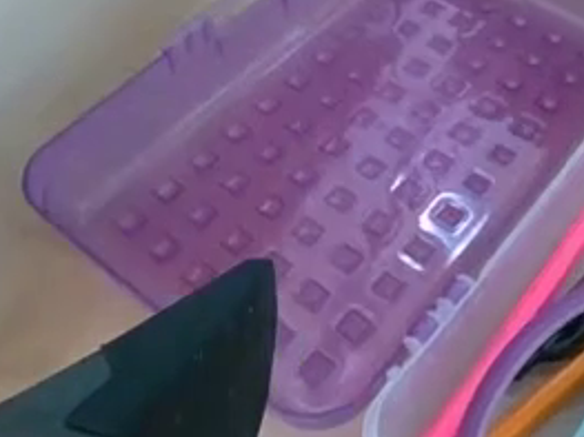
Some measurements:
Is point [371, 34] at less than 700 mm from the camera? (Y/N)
Y

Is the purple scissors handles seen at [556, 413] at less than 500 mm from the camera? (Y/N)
Y

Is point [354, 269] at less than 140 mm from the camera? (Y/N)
N

